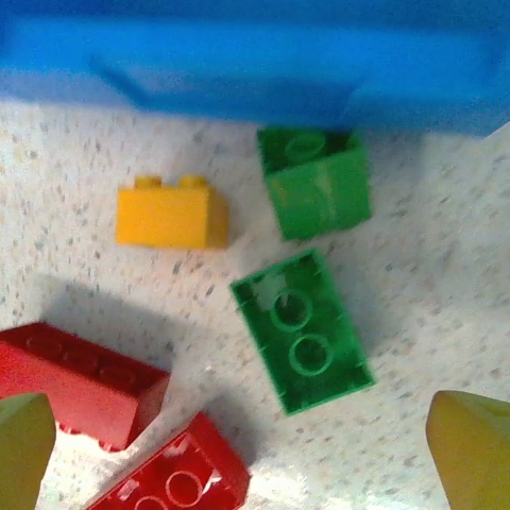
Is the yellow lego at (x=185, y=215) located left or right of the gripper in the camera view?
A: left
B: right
A

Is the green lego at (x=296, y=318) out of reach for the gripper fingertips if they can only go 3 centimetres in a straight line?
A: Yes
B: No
A

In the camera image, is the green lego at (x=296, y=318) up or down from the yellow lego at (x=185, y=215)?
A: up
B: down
B

